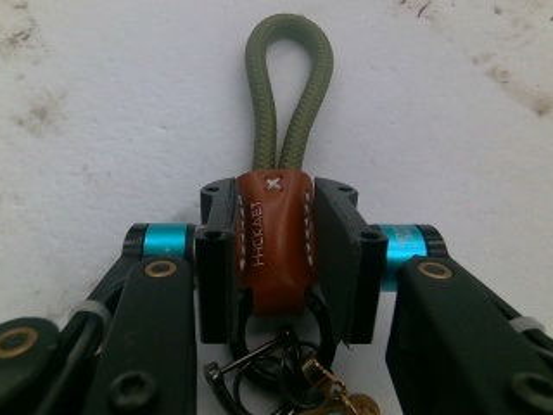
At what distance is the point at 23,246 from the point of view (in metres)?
0.106

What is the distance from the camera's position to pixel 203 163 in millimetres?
120

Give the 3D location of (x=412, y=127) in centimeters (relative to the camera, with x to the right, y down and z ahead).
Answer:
(4.5, -2.7, 13.0)

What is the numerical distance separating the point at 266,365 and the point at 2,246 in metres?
0.086

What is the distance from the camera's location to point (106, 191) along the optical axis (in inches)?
4.50

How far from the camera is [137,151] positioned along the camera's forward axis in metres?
0.120

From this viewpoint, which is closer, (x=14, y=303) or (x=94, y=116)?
(x=14, y=303)

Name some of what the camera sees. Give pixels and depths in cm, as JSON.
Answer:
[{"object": "small brass clasp", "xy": [334, 393], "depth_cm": 8.9}, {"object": "keychain", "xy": [273, 237], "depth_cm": 9.0}]

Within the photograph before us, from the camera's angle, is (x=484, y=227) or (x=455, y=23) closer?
(x=484, y=227)

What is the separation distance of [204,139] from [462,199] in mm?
84

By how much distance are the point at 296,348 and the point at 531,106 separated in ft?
0.383

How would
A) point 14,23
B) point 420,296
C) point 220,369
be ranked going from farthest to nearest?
point 14,23 > point 220,369 > point 420,296

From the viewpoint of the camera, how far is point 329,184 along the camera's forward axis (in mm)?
96

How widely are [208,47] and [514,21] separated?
0.117 metres

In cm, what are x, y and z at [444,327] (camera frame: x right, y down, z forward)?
(2.5, 1.8, 5.9)

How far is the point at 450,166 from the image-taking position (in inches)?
4.94

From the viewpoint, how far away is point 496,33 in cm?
14.7

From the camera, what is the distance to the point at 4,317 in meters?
0.099
